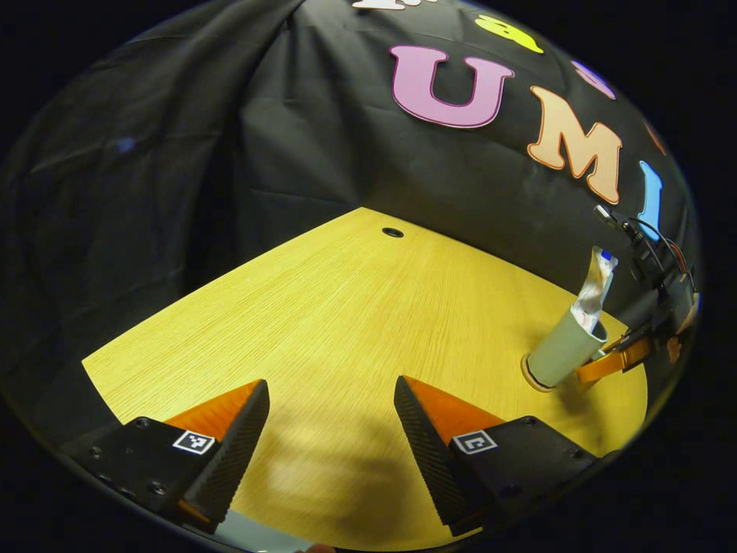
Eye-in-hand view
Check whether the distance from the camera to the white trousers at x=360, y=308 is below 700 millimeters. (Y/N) not in frame
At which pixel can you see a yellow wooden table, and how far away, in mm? x=342, y=307, 317 millimeters
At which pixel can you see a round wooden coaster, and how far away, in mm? x=529, y=376, 258 millimeters
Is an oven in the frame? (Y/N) N
